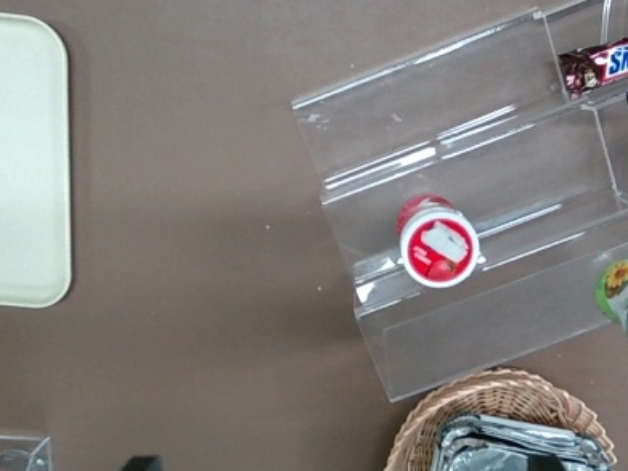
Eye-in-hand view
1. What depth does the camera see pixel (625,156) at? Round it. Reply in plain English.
The z-distance from the camera to pixel (625,156) is 0.55 m.
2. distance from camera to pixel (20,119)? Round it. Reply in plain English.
The scene depth at pixel (20,119) is 0.60 m.
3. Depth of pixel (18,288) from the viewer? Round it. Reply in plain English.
The distance between the camera and pixel (18,288) comes out to 0.63 m.
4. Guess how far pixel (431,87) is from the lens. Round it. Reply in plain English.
The distance from the camera to pixel (431,87) is 0.55 m.
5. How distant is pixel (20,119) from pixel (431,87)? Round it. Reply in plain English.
The distance separating pixel (431,87) and pixel (20,119) is roughly 0.36 m.
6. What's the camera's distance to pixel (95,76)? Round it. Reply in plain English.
Pixel (95,76) appears at a camera distance of 0.58 m.
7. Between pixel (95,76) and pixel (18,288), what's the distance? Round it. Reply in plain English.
In the real scene, pixel (95,76) and pixel (18,288) are separated by 0.21 m, point to point.
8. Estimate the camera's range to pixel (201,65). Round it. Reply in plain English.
Measured from the camera, pixel (201,65) is 0.57 m away.
